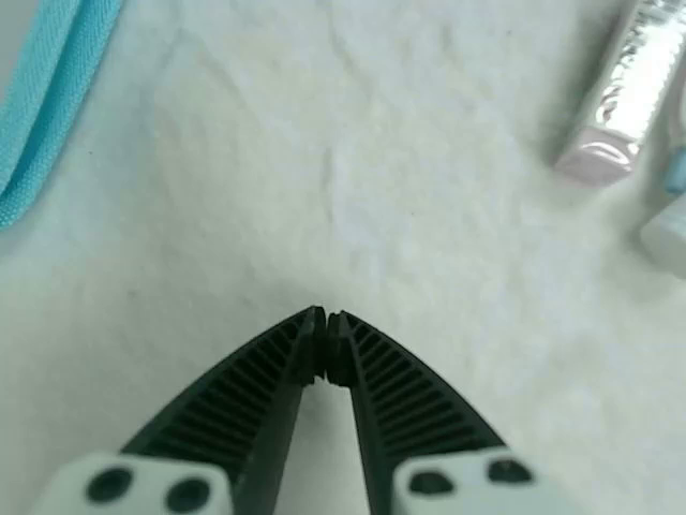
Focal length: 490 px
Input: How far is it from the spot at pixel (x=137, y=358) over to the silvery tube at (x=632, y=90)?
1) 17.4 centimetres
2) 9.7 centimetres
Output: 1) 17.4 centimetres
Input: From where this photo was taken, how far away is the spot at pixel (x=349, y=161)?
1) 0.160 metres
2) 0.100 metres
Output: 1) 0.160 metres
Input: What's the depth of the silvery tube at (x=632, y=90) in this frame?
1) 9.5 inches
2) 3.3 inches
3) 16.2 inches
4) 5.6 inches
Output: 4) 5.6 inches
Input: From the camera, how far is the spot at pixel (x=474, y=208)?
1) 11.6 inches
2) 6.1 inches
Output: 2) 6.1 inches
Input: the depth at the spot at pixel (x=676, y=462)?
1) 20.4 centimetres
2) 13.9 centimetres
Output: 2) 13.9 centimetres
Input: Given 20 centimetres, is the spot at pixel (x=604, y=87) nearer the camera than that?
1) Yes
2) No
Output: 1) Yes
